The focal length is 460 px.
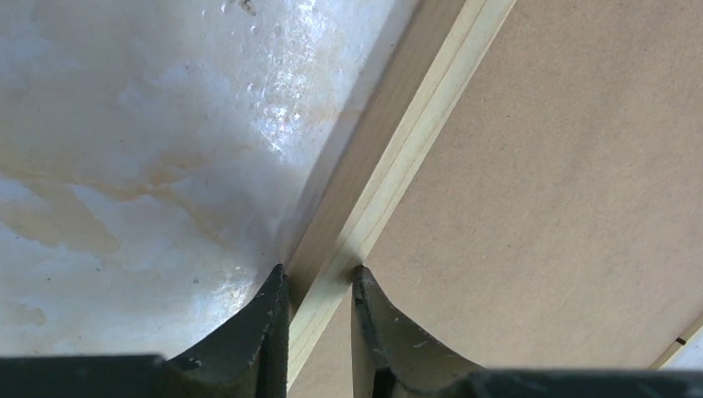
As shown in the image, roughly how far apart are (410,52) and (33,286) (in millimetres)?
116

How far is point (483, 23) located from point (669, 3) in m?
0.087

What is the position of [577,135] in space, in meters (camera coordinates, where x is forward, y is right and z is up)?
(0.179, 0.085, 0.024)

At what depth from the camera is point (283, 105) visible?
119 millimetres

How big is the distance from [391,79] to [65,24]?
0.078 meters

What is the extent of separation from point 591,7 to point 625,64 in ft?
0.115

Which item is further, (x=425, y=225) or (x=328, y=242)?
(x=425, y=225)

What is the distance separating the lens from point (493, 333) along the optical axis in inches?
9.34

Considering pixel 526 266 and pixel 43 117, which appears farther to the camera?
pixel 526 266

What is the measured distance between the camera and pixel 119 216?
0.113 m

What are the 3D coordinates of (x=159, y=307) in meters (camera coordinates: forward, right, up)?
(0.133, -0.058, -0.033)

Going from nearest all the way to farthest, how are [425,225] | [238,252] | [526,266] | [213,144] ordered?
[213,144]
[238,252]
[425,225]
[526,266]

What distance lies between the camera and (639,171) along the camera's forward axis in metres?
0.216

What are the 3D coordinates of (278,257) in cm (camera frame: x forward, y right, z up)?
(14.6, -2.4, -1.9)

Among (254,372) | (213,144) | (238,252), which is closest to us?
(254,372)

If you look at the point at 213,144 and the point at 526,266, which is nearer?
the point at 213,144

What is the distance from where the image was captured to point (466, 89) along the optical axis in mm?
140

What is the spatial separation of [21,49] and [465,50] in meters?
0.101

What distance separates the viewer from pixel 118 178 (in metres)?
0.107

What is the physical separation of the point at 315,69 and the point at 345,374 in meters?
0.138

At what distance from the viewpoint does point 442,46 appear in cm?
11.8

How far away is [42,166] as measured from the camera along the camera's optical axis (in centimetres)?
9.8

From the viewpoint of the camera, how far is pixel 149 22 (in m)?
0.094
